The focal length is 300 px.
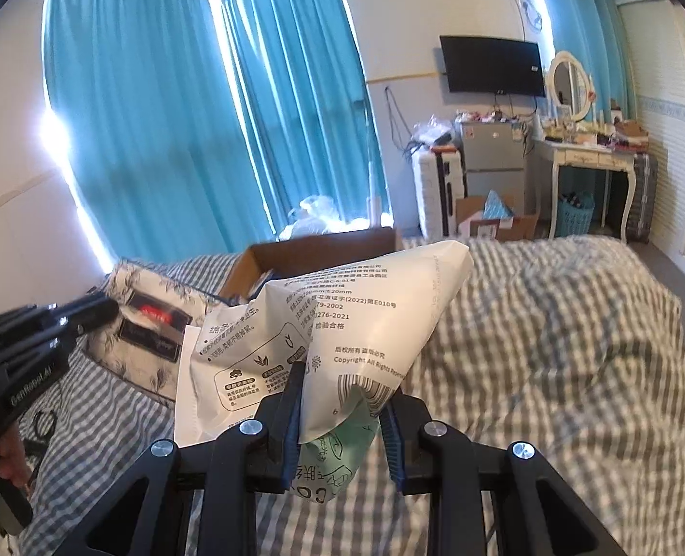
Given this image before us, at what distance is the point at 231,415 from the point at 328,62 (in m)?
2.334

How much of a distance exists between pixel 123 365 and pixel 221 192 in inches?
70.58

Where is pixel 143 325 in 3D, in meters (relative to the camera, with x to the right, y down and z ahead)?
(-0.134, 0.030, 0.165)

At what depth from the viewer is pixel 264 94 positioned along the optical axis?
1934 millimetres

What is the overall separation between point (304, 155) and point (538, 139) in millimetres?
1732

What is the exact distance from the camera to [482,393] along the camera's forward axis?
294mm

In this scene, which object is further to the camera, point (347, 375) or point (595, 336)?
point (595, 336)

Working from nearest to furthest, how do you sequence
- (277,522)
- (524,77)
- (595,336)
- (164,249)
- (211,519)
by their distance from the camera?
(211,519) → (277,522) → (595,336) → (164,249) → (524,77)

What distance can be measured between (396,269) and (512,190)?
191.1cm

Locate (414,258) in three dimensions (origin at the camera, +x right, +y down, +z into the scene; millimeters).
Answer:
(28, -8, 115)

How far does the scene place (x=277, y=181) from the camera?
7.476ft

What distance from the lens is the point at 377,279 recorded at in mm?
106

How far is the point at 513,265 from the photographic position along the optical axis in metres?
0.460

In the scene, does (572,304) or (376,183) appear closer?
(572,304)

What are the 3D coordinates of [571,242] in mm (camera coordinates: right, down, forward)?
(442, -76, 447)

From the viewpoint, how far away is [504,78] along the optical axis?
1.454 m

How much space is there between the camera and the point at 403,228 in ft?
7.441

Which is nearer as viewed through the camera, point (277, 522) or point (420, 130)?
point (277, 522)

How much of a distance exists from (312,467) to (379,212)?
2177 millimetres

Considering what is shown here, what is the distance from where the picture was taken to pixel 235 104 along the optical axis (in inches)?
73.19

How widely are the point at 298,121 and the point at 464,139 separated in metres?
1.233

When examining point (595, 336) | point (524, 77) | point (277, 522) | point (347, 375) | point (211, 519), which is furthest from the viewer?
point (524, 77)

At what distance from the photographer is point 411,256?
0.383 ft
